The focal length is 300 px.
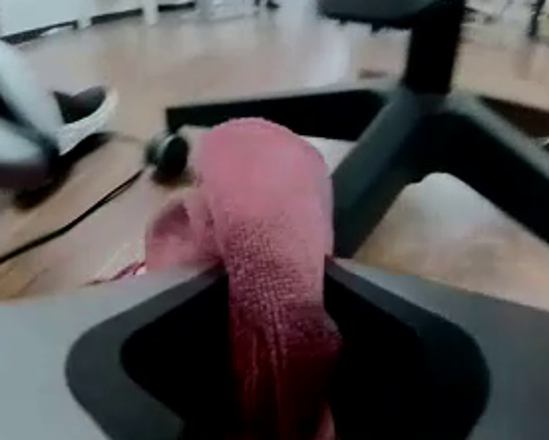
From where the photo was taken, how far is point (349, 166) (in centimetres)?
19.2

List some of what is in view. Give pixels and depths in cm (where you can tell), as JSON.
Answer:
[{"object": "thin black cable", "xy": [22, 249]}, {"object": "pink cloth", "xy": [259, 243], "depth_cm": 9.8}]

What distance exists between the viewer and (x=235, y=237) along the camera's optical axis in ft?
0.333

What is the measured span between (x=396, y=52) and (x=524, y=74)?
494 millimetres

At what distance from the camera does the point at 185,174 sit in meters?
0.432

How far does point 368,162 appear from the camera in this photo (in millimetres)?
191

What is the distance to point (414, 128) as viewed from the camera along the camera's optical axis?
20.2 cm

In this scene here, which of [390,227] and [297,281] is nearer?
[297,281]

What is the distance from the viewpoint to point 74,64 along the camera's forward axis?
997 millimetres

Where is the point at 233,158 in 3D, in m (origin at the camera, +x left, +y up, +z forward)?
(0.015, 0.022, 0.109)

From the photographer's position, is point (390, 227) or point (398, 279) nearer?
point (398, 279)

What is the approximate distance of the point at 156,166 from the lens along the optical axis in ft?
1.339

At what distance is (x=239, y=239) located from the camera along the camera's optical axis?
100mm

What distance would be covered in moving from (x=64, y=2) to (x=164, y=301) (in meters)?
2.958

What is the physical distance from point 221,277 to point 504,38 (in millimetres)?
2151

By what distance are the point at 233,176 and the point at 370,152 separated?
121 mm

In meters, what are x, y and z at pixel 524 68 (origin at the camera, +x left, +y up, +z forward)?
(-0.981, 0.502, 0.849)

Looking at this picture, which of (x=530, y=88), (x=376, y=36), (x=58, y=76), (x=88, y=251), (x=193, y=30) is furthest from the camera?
(x=193, y=30)
